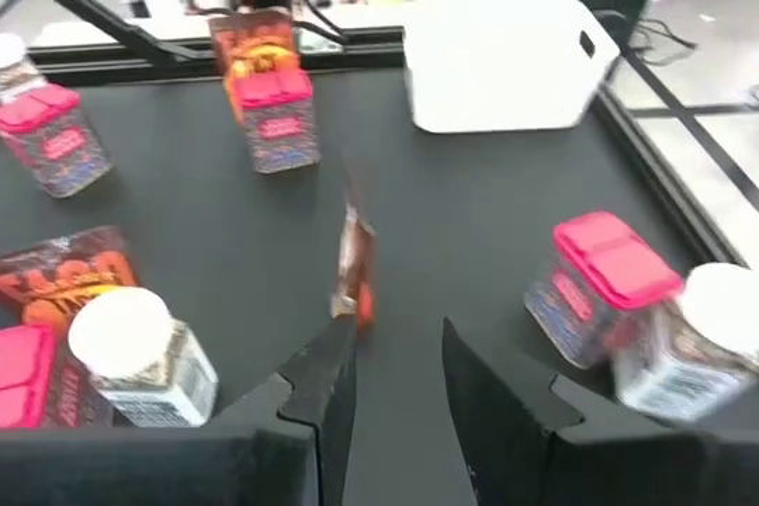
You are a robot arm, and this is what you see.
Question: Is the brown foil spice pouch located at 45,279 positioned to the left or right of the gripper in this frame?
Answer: left

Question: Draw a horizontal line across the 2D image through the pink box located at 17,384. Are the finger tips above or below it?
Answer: above

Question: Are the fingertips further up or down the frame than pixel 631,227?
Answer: down

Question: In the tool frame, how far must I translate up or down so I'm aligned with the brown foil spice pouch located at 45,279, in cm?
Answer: 4.3 cm down

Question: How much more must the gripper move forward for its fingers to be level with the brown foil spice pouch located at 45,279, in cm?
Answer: 12.9 cm

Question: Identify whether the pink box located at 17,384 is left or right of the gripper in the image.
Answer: left

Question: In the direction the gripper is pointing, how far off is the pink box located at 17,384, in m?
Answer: 0.097 m

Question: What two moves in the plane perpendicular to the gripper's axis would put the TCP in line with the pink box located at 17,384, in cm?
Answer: 18.5 cm left and 8.8 cm down

